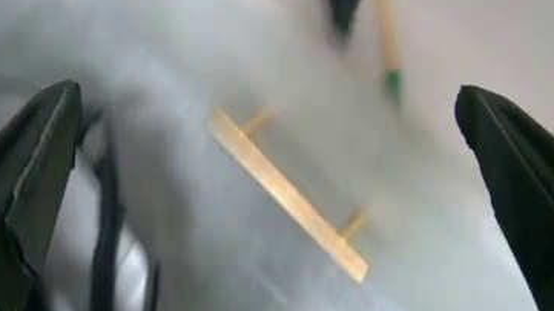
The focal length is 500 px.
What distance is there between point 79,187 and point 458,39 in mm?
413

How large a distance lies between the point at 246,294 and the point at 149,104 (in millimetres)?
346

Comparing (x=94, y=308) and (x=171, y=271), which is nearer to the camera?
(x=94, y=308)

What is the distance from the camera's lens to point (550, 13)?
0.48 metres

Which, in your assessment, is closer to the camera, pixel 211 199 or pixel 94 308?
pixel 94 308

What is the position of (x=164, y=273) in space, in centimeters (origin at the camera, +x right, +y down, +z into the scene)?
(-17.6, 18.3, 78.2)

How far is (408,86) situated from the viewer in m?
0.44

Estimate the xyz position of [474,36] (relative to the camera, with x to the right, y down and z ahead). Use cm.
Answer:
(17.9, -11.0, 46.1)

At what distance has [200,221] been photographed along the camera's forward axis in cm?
80.3

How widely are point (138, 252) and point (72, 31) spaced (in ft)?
1.59

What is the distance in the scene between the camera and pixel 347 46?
1.457 ft

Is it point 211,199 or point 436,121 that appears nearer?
point 436,121

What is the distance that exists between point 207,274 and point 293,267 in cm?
13.5

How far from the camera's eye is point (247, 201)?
81.5cm

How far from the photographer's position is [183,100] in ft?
2.73

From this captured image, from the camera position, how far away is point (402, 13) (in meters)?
0.46

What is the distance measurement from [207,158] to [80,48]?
298mm

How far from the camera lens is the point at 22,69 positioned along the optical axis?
0.82 metres

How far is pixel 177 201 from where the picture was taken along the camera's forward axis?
80.6 cm

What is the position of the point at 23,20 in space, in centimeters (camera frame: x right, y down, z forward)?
(-44.7, -23.7, 82.5)

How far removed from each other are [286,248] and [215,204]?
13.2 centimetres
